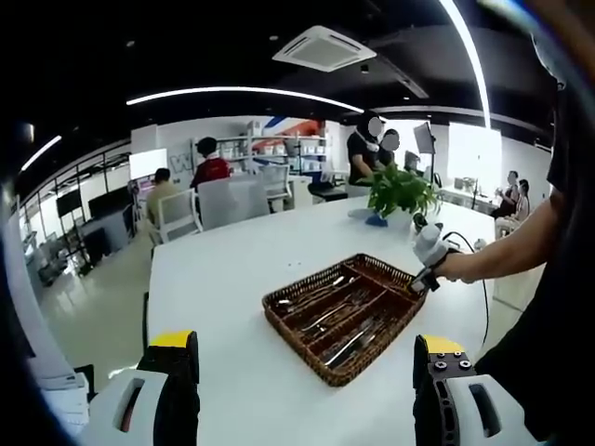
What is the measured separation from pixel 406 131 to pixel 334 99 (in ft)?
6.852

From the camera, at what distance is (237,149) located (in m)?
3.949

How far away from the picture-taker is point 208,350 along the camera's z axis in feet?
1.002

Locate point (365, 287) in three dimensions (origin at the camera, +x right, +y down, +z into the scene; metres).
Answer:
(0.151, 0.127, 0.487)

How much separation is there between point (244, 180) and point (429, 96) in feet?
14.766

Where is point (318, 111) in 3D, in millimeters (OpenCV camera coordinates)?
(279, -3492, 4573)

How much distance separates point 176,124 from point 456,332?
5.026 meters

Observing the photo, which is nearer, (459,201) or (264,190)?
(264,190)

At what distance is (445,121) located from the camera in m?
3.360

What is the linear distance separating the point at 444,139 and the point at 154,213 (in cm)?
585.0

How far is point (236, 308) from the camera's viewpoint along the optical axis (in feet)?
1.445

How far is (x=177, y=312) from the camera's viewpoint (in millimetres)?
399

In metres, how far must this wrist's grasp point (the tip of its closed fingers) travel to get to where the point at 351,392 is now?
0.249

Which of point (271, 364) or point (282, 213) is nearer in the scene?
point (271, 364)

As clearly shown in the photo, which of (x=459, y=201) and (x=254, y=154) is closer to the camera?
(x=459, y=201)

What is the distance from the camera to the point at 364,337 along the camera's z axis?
35.6 centimetres

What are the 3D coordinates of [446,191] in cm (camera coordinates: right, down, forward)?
(253.0, -86.0, 285.8)

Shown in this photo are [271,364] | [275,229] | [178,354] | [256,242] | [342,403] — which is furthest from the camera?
[275,229]

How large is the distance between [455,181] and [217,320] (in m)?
4.350

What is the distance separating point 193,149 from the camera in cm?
343.7

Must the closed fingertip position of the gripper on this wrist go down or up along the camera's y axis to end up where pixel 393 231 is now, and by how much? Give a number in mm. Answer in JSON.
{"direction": "up", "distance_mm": 85}

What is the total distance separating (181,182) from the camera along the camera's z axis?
3.556 m

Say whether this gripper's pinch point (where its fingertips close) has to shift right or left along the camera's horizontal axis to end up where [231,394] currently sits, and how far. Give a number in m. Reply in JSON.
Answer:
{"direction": "left", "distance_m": 0.123}

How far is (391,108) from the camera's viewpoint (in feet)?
12.948

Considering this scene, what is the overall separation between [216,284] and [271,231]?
0.429m

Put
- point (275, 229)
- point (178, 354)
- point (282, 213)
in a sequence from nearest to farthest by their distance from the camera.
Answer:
point (178, 354) < point (275, 229) < point (282, 213)

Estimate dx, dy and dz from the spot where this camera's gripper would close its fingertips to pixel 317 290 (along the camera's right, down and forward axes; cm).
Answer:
(2.6, 8.3, 37.1)
